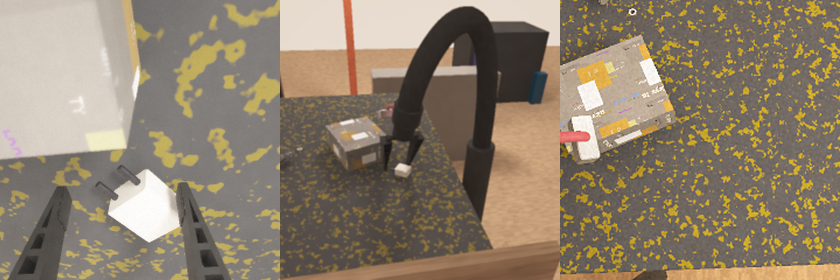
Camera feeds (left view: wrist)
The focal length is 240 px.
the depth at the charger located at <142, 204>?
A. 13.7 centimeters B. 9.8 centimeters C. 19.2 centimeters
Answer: A
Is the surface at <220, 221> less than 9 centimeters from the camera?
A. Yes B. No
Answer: B
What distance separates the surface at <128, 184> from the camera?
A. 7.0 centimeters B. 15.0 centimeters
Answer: B
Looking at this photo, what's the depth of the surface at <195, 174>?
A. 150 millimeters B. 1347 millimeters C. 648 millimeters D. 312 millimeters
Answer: A
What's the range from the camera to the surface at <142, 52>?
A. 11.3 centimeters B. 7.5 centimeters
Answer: A
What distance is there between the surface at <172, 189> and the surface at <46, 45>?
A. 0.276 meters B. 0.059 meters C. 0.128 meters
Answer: C
